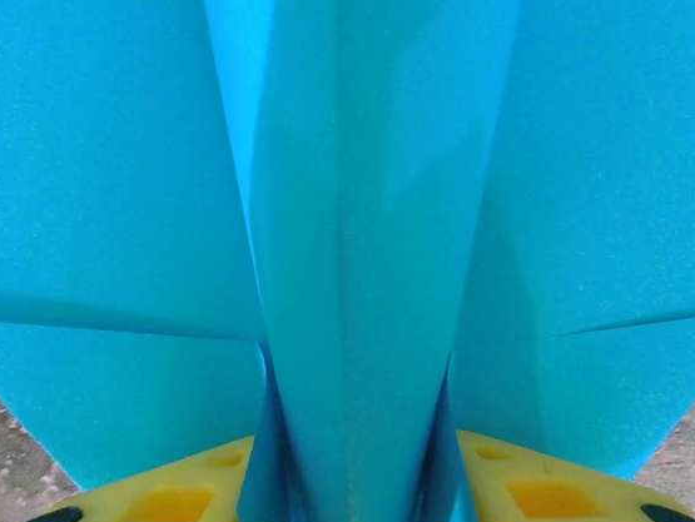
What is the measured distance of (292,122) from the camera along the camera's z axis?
78 millimetres

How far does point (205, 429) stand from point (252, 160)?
46mm

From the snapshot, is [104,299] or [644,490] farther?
[104,299]

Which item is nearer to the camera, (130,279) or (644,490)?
(644,490)

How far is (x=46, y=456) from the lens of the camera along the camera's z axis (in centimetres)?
9.8

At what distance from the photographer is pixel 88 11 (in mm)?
84

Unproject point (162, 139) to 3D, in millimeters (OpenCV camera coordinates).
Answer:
(-32, -21, 86)

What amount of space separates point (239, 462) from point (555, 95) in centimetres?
8.1

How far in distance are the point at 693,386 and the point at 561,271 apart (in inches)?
1.17

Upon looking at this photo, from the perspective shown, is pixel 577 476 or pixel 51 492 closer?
pixel 577 476

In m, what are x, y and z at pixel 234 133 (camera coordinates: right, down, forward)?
(-0.019, -0.021, 0.082)

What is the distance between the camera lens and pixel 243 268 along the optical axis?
0.282ft

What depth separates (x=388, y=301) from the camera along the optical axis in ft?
0.267

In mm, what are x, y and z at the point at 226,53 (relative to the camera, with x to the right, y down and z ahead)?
(-20, -34, 81)

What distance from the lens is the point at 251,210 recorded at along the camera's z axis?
0.270 ft

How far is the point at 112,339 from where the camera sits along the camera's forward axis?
0.086 m

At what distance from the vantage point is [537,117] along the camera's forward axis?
84mm

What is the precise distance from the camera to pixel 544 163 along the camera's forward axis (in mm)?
85

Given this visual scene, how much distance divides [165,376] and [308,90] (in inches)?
2.11

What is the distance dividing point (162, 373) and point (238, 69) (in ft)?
0.173

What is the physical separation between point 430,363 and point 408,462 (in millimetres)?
18
